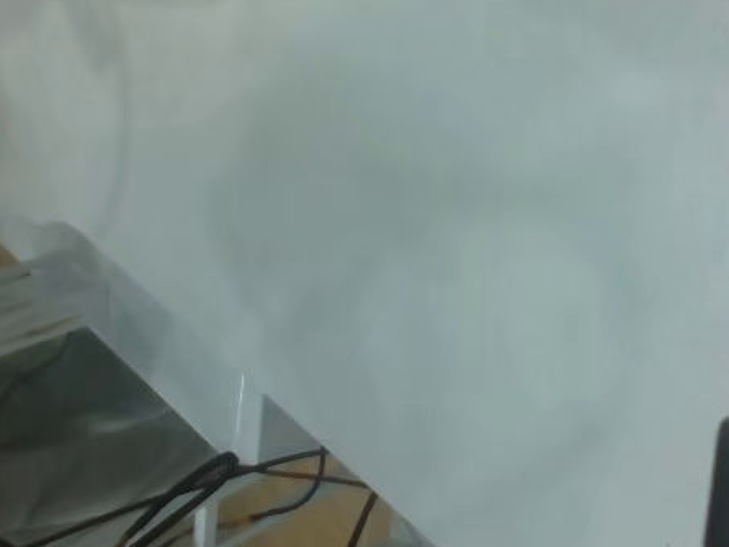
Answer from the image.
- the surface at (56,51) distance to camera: 0.486 m
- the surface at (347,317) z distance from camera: 0.374 m
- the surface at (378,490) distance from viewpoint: 0.395 m
